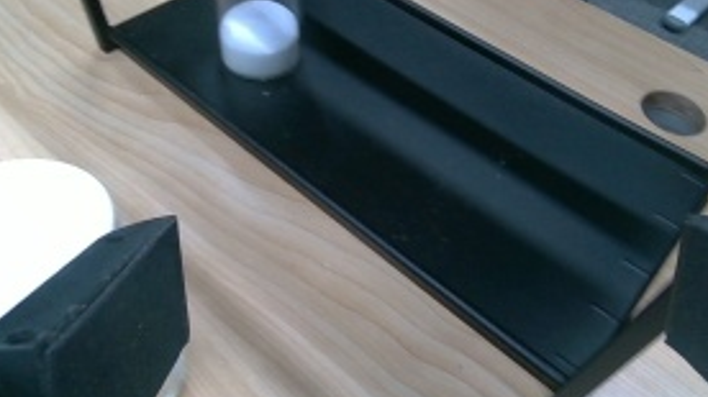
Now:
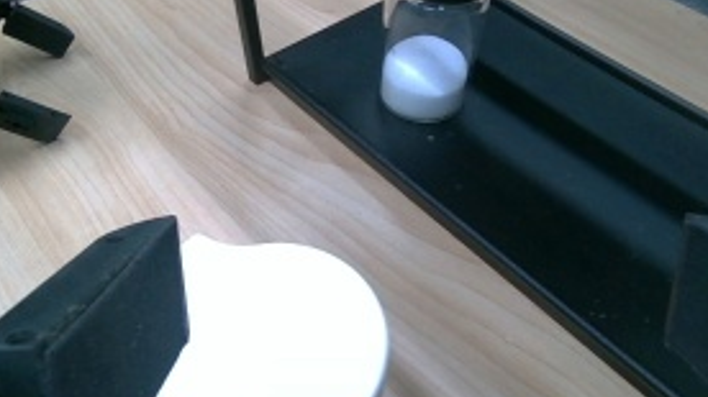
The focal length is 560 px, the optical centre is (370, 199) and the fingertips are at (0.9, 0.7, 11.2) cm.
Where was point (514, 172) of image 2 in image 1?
[341, 120]
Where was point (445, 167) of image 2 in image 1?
[277, 119]
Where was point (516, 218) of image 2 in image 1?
[338, 160]
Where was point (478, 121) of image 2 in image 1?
[313, 77]
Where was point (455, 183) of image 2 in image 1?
[284, 132]
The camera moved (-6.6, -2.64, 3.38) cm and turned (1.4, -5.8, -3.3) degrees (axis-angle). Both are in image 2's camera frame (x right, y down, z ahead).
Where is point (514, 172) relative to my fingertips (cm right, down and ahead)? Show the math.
In image 1: (341, 120)
Lens distortion: small
Without the rotation = (341, 120) rotated by (-1.4, 5.8, 3.3) degrees = (402, 134)
Parallax in x = 402 - 514 = -112 px
Pixels from centre = 402 - 370 = 32 px
Depth = (focal length * move right - pixels from centre * move ahead) / parallax = (560 * (-6.6) - 32 * 3.38) / (-112) = (-3696 - 108.16) / (-112) = -3804.16 / (-112) = 34.0 cm
Right of the camera = (x - centre x) * depth / focal length = (514 - 370) * 34.0 / 560 = 8.7 cm
Down from the camera = (y - centre y) * depth / focal length = (172 - 199) * 34.0 / 560 = -1.6 cm
Offset = (right, down, depth) - fingertips = (8.7, -1.6, 34.0) - (0.9, 0.7, 11.2) = (7.8, -2.3, 22.8) cm
Between the fingers? no
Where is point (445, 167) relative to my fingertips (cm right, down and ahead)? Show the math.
In image 1: (277, 119)
Lens distortion: small
Without the rotation = (277, 119) rotated by (-1.4, 5.8, 3.3) degrees = (339, 130)
Parallax in x = 339 - 445 = -106 px
Pixels from centre = 339 - 370 = -31 px
Depth = (focal length * move right - pixels from centre * move ahead) / parallax = (560 * (-6.6) - (-31) * 3.38) / (-106) = (-3696 - (-104.78)) / (-106) = -3591.22 / (-106) = 33.9 cm
Right of the camera = (x - centre x) * depth / focal length = (445 - 370) * 33.9 / 560 = 4.5 cm
Down from the camera = (y - centre y) * depth / focal length = (167 - 199) * 33.9 / 560 = -1.9 cm
Offset = (right, down, depth) - fingertips = (4.5, -1.9, 33.9) - (0.9, 0.7, 11.2) = (3.6, -2.6, 22.7) cm
Between the fingers? no
